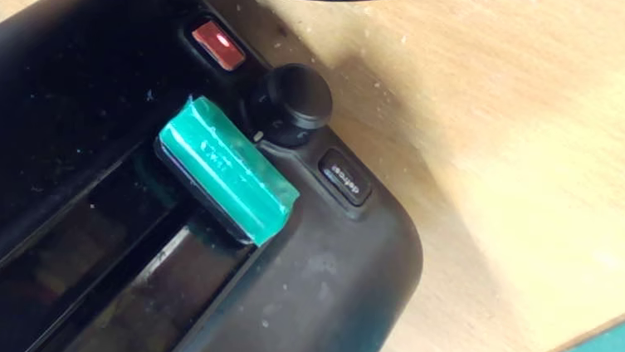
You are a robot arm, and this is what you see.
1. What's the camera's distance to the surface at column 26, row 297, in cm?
18.1cm
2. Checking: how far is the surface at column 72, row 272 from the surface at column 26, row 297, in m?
0.016m
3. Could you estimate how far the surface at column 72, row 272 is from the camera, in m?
0.191m
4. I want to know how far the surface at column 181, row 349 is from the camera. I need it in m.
0.200m
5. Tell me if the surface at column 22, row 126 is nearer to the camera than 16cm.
no
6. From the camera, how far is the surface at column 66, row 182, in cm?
20.4cm
